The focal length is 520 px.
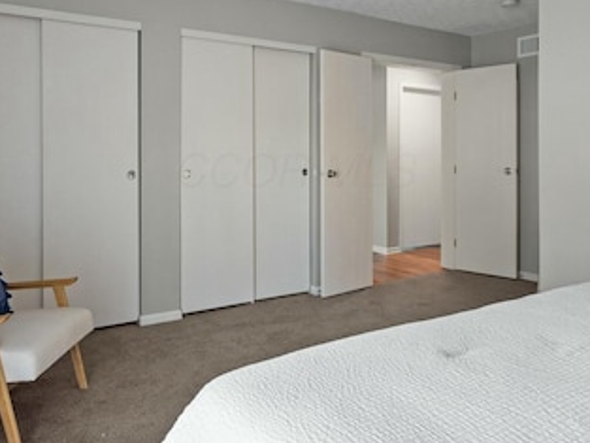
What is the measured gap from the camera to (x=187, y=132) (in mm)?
3816

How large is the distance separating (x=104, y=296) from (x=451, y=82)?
158 inches

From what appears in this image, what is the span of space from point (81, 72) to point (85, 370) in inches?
73.3

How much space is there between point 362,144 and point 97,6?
8.07 feet

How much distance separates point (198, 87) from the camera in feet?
12.5

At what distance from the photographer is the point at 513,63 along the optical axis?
4983 millimetres

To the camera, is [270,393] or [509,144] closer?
[270,393]

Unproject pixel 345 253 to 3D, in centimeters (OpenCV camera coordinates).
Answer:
(45, 26, 461)

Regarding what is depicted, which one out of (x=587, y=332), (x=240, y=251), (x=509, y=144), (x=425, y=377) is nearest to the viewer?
(x=425, y=377)

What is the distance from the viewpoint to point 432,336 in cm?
138

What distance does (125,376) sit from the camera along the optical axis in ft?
9.37

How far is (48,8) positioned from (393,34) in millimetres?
3039

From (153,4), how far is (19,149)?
1.34 m

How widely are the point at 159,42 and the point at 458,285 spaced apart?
3354 mm

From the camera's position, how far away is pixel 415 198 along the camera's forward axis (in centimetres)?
684

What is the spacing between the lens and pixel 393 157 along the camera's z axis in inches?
258

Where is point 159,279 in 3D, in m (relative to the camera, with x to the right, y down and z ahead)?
(-0.97, 0.40, 3.78)

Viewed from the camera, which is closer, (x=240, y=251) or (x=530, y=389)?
(x=530, y=389)

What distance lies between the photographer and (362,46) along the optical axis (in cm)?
464

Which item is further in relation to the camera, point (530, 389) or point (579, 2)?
point (579, 2)

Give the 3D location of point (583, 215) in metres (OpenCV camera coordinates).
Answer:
(1.73, -0.05, 3.14)

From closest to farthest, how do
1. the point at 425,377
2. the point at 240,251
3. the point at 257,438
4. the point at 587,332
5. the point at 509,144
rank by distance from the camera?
the point at 257,438 < the point at 425,377 < the point at 587,332 < the point at 240,251 < the point at 509,144

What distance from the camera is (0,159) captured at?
10.5ft
